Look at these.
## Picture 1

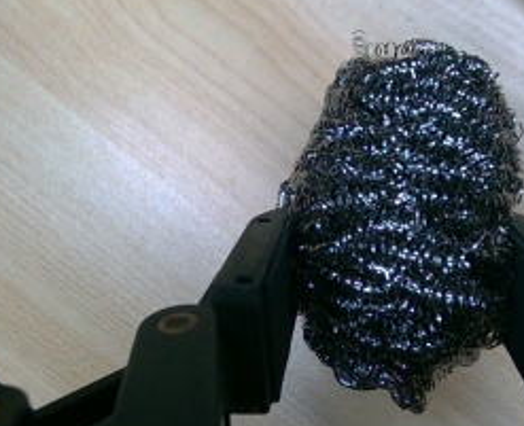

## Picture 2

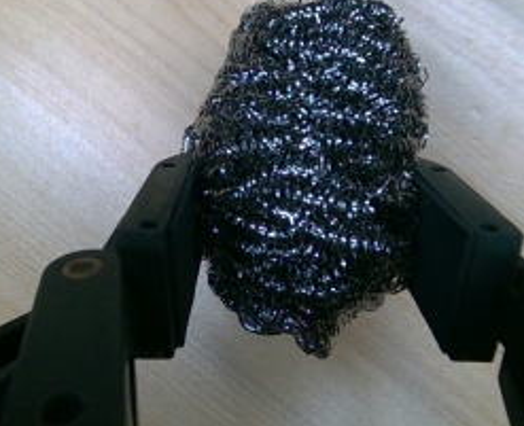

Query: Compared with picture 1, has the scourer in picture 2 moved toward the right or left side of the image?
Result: left
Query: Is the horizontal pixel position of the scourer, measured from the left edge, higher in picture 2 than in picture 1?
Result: no
